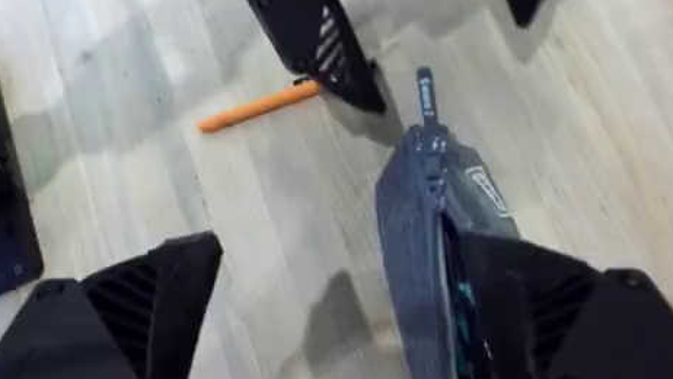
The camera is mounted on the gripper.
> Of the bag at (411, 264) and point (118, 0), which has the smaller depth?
the bag at (411, 264)
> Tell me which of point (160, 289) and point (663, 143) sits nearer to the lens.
point (160, 289)
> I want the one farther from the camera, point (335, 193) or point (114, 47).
point (114, 47)
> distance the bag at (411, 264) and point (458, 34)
7.3 inches
